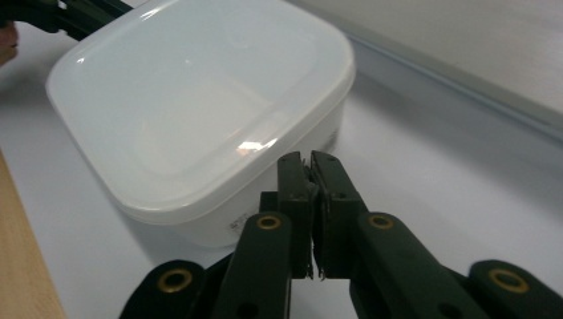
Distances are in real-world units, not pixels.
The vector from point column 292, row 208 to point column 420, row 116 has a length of 132 mm.
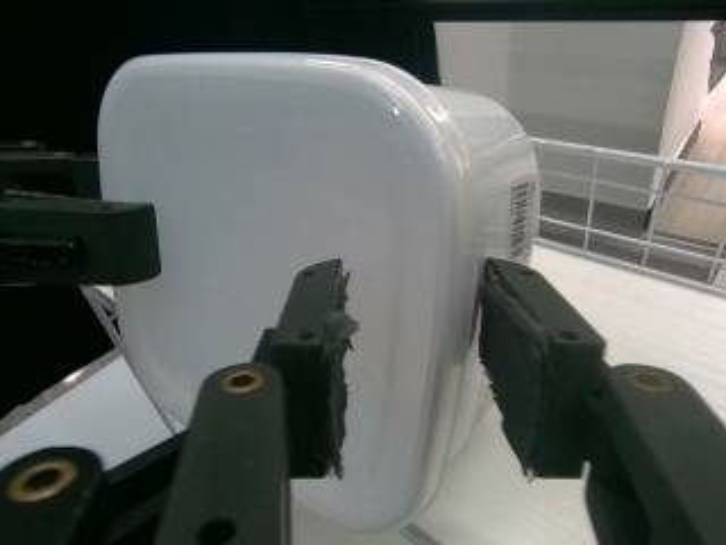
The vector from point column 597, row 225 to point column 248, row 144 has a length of 1680 mm.
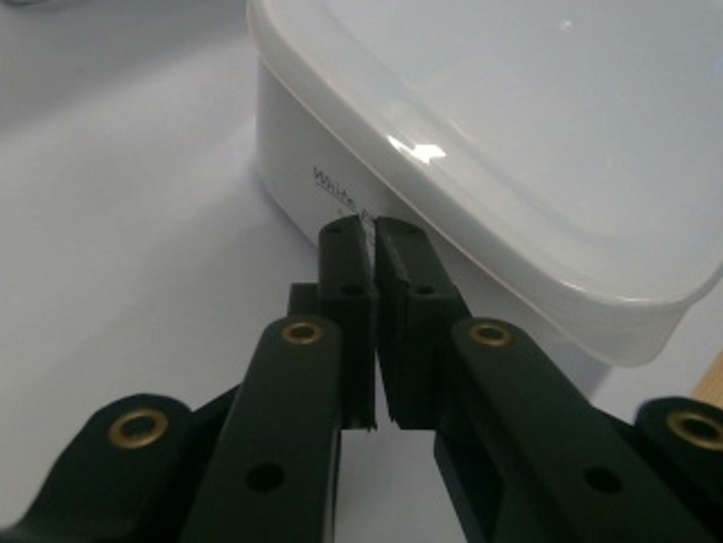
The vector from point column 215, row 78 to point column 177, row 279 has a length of 77 mm.
